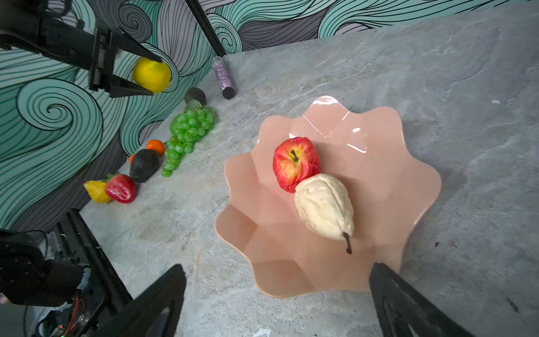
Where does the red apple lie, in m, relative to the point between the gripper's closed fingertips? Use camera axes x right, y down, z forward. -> (0.026, -0.056, 0.146)
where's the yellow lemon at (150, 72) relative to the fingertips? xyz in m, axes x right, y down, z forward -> (-0.246, -0.222, 0.275)
